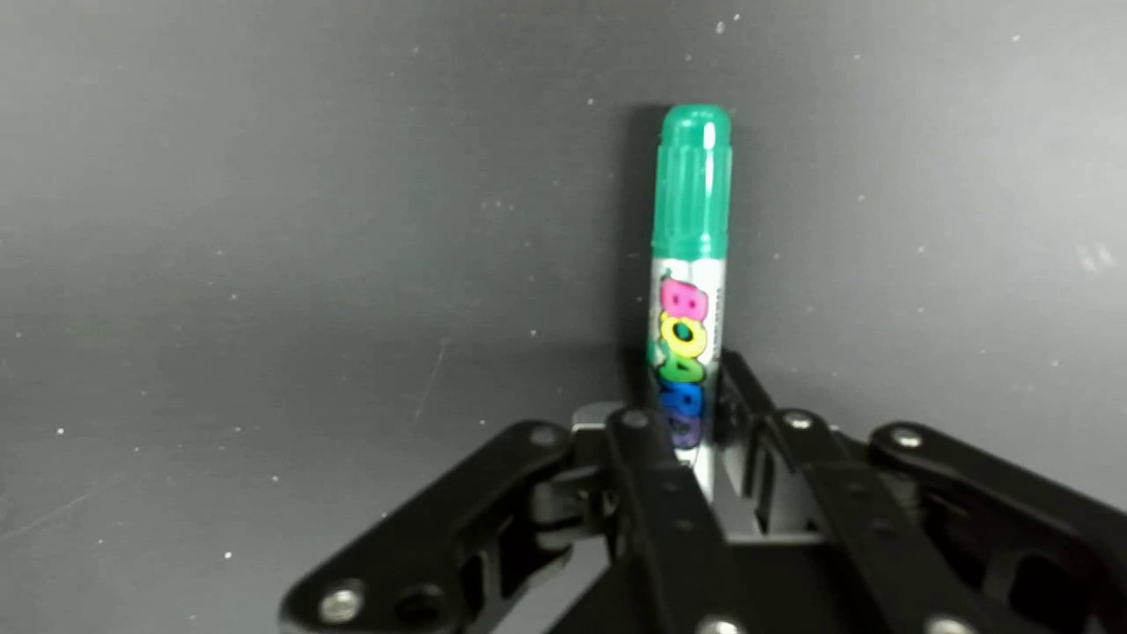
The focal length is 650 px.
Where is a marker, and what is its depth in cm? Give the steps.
Position in the image: (694, 152)
Edges: (651, 299), (723, 303)
Size in pixels = sqrt((723 - 651)^2 + (303 - 299)^2) = 72 px
Physical size ≈ 1.7 cm
Distance = focal length * physical size / size in pixels = 650 * 1.7 / 72 = 15.3 cm
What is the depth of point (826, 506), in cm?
9.5
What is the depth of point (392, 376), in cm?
17.4
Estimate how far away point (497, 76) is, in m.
0.15
